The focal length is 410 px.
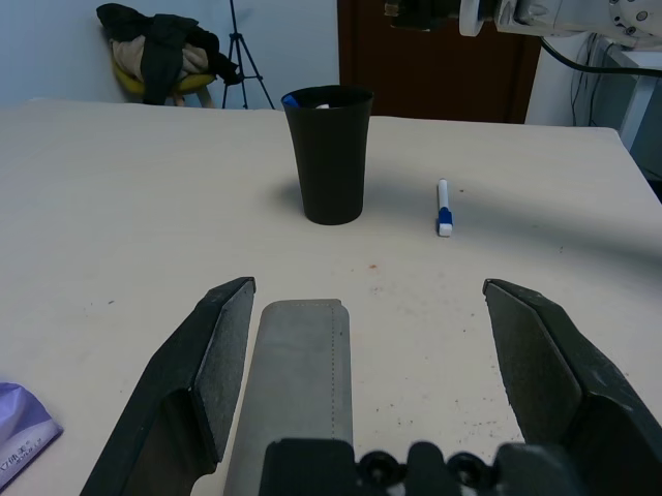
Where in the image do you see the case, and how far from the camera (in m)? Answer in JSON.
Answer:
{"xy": [294, 373], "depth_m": 0.219}

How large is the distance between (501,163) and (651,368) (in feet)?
1.014

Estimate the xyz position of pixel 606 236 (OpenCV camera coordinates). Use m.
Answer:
(0.241, -0.011, 0.354)

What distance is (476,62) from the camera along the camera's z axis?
1742mm

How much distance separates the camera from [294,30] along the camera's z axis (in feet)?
6.514

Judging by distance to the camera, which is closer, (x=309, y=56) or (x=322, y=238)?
(x=322, y=238)

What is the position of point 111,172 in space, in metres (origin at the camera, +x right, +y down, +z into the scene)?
(-0.294, -0.102, 0.538)

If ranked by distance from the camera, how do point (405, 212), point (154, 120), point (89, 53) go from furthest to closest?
1. point (89, 53)
2. point (154, 120)
3. point (405, 212)

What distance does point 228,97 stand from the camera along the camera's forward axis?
7.378 ft

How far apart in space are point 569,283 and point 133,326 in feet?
1.060

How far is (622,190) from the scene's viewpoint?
41.9cm

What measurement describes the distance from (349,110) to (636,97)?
123.4cm

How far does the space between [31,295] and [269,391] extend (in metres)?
0.245

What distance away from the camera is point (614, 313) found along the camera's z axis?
0.276 m

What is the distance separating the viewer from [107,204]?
45.9 cm

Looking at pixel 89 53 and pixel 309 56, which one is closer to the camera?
pixel 89 53

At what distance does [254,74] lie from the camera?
7.025 feet

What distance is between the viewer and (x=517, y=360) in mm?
98
